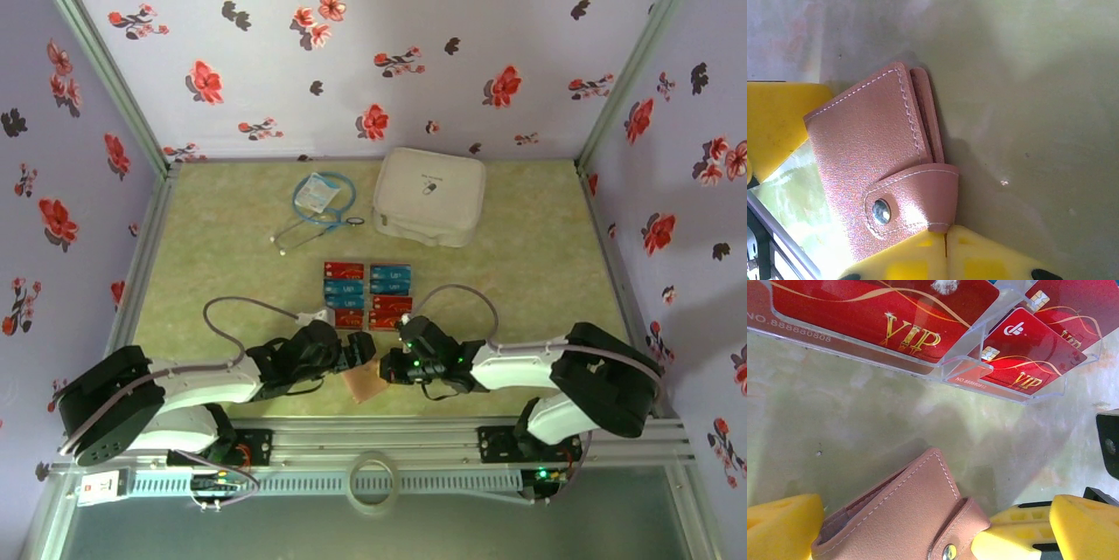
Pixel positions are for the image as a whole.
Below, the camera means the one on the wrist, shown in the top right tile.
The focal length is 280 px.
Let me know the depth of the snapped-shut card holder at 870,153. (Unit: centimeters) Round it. Approx. 11 centimeters.
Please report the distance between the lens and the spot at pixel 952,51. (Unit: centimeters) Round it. Approx. 9 centimeters.
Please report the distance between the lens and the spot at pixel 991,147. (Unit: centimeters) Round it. Approx. 9 centimeters.
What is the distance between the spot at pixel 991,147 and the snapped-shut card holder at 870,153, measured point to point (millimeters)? Approx. 48 millimeters.
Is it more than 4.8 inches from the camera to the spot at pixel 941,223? No.
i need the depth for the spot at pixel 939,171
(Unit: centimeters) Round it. Approx. 9 centimeters.
